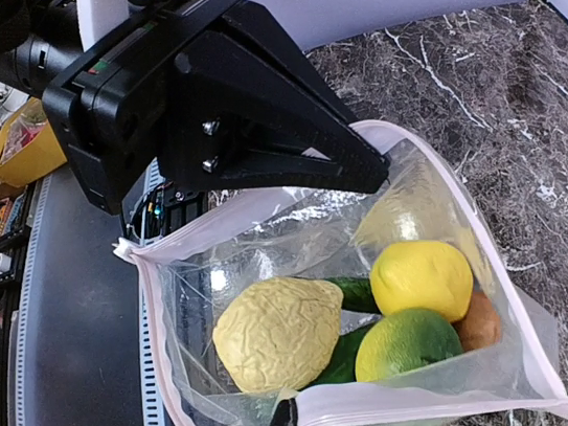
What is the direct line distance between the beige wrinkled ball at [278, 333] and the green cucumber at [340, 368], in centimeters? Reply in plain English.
Somewhere around 4.4 centimetres.

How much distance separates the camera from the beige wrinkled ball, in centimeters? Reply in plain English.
Somewhere near 19.1 centimetres.

